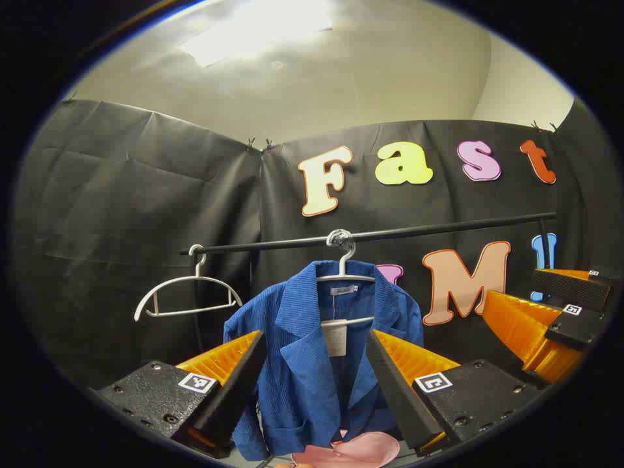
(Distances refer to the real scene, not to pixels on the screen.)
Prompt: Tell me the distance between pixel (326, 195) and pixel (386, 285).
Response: 58.5 cm

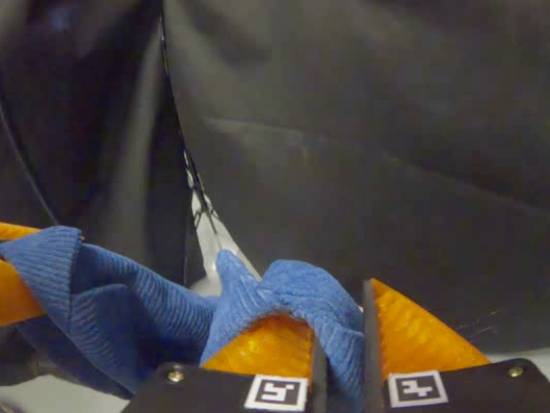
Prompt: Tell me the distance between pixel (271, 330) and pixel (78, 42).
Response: 69.1 cm

